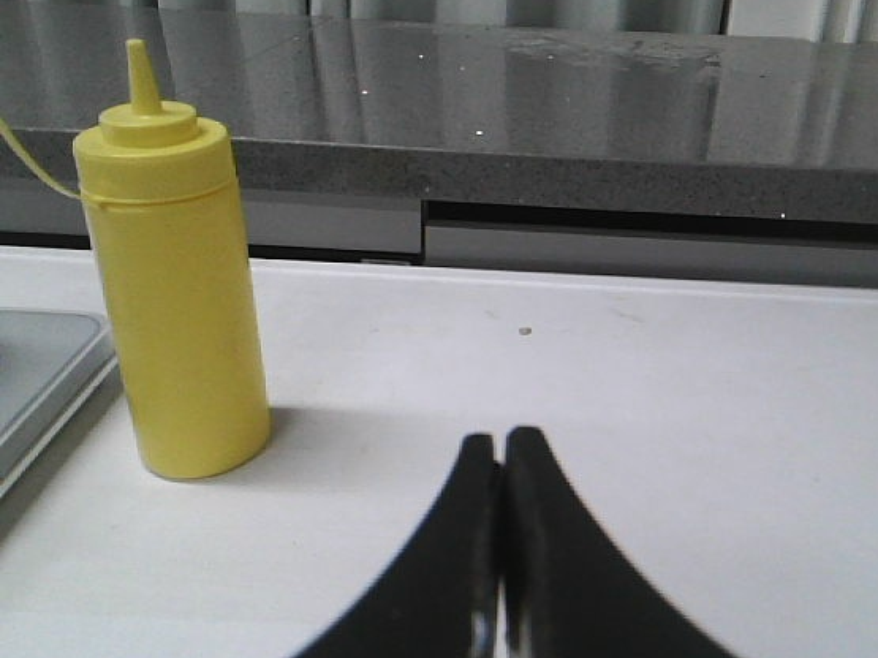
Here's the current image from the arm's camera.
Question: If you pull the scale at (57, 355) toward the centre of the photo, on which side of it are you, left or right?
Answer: Right

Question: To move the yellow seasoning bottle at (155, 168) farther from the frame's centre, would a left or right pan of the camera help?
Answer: Right

